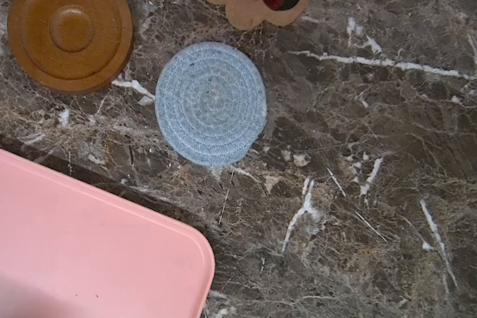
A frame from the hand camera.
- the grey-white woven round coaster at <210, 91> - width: 10 cm
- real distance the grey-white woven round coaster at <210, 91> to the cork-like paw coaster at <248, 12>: 8 cm
